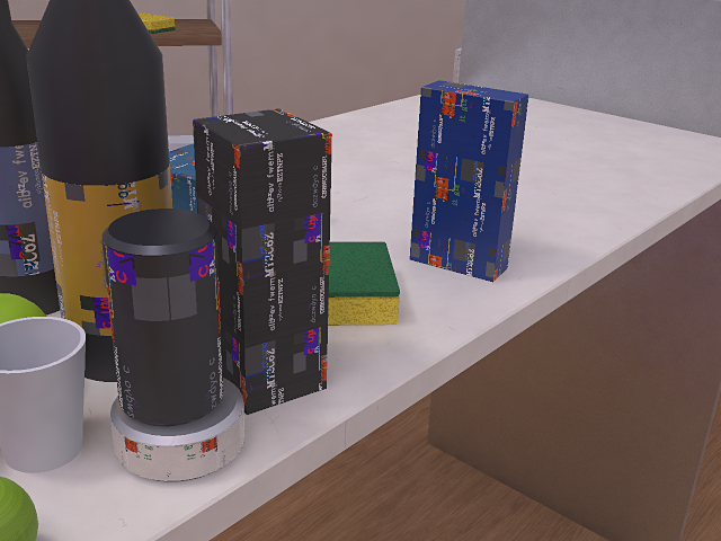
Query: Could you check which is nearer to the camera, the can near (x=165, y=315) or the sponge near (x=362, y=284)?
a. the can b. the sponge
Result: a
Query: In three-dimensional space, how far apart are the sponge near (x=362, y=284) and the cup near (x=41, y=392)?
a. 20 centimeters b. 44 centimeters c. 29 centimeters
Result: c
Query: The cup near (x=41, y=392) — depth?
a. 49 centimeters b. 27 centimeters c. 15 centimeters
Result: a
Query: What distance is the box near (x=268, y=248) from the camera at?
a. 54 centimeters b. 183 centimeters c. 99 centimeters d. 29 centimeters
Result: a
Query: Give me the range from the camera to point (x=393, y=108).
a. 42 centimeters b. 23 centimeters c. 140 centimeters d. 76 centimeters
Result: c
Query: How far does the camera sit from point (x=640, y=61)?
a. 194 centimeters b. 135 centimeters
Result: b
Query: Measured from the camera, is point (x=407, y=529) farther than point (x=20, y=141)?
a. Yes b. No
Result: a
Query: What's the z-distance of point (x=35, y=193) from the camera?
a. 103 centimeters b. 66 centimeters
Result: b
